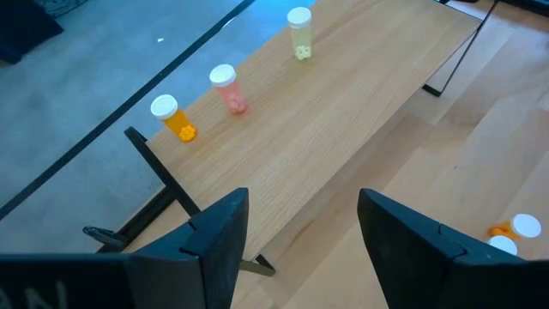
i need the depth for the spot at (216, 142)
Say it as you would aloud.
three hundred twenty-seven millimetres

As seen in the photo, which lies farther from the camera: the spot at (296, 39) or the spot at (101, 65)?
the spot at (101, 65)

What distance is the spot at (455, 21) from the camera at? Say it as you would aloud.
three hundred forty-eight millimetres

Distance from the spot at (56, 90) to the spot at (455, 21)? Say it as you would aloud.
two thousand two hundred ninety-nine millimetres

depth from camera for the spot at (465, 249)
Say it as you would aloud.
sixty-two millimetres

